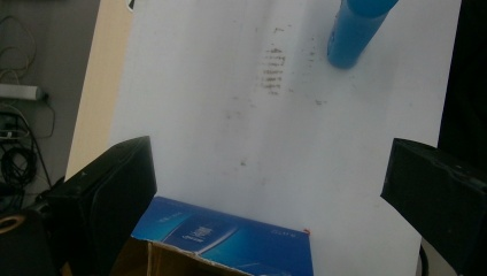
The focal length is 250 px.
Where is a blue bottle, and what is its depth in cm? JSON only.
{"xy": [362, 14], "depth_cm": 22.3}
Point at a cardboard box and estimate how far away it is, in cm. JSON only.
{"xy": [208, 243], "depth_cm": 25.8}
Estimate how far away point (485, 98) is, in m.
0.400
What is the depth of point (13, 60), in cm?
137.4
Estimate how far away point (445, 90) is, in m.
0.331
